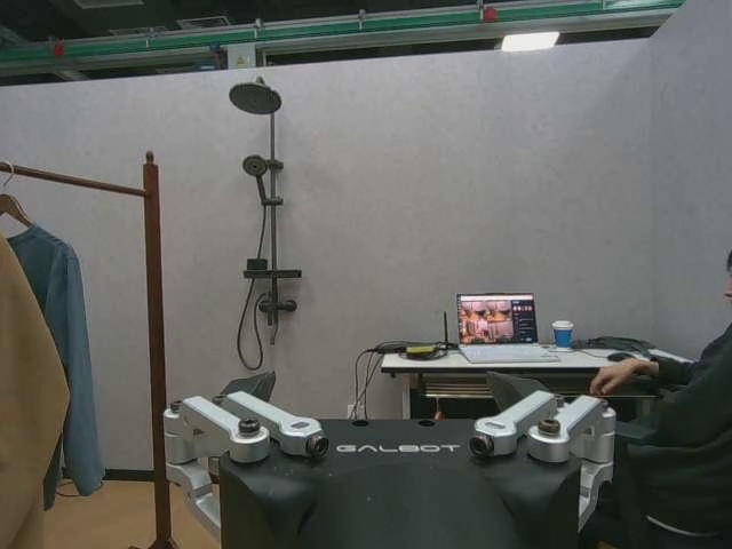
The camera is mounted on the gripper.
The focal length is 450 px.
At what distance from the camera does the spot at (525, 122) appear? (in meters) Return JSON.
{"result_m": 2.14}
Okay, how far behind the spot at (551, 174) does the spot at (26, 156) sit? (in meters) Return JSON.
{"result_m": 0.33}
What depth does the camera see the spot at (247, 292) at? (in meters) Return JSON.
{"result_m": 2.30}
